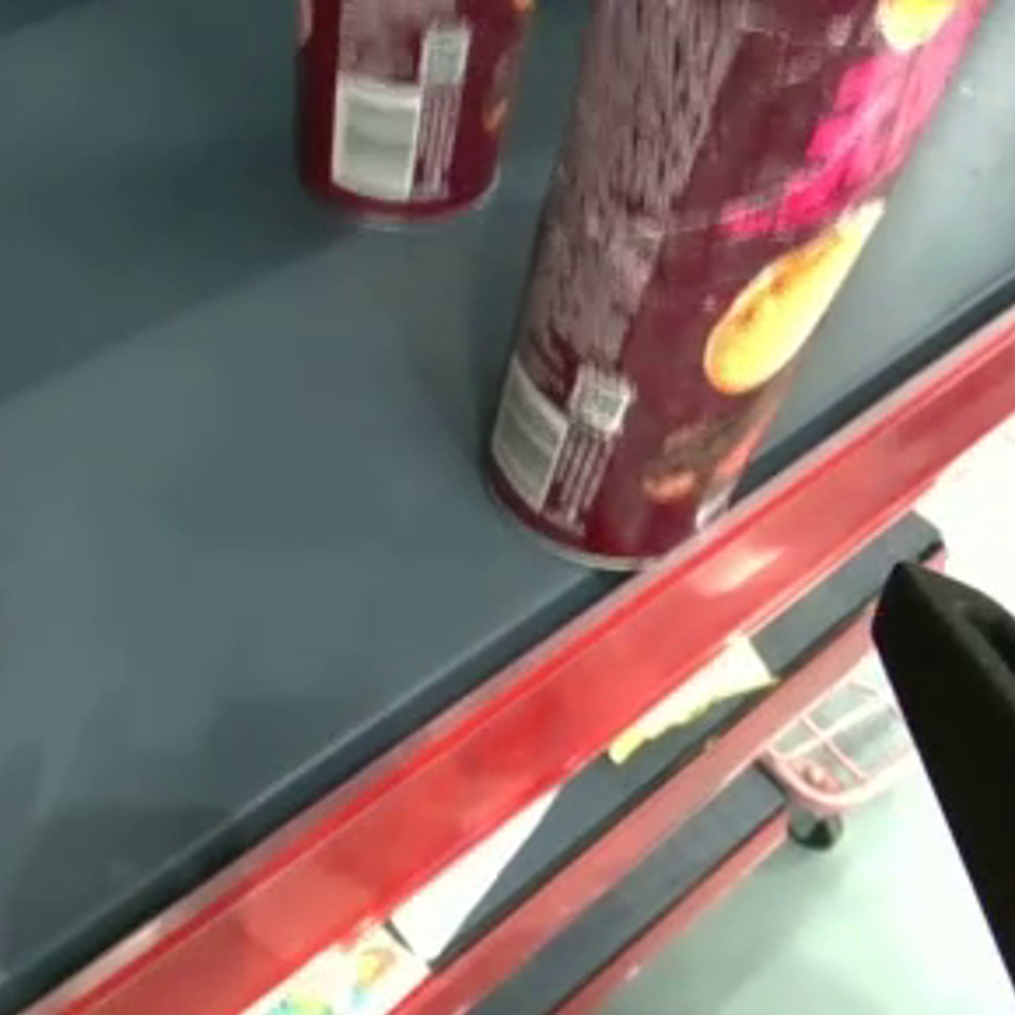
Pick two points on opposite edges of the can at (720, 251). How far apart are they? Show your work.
Actual span ≈ 6.2 cm
Edges: (557, 169), (826, 304)
Span in the image = √((826 − 557)² + (304 − 169)²) = 301 px
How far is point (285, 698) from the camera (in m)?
0.269
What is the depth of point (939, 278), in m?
0.355
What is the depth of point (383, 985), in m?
0.641
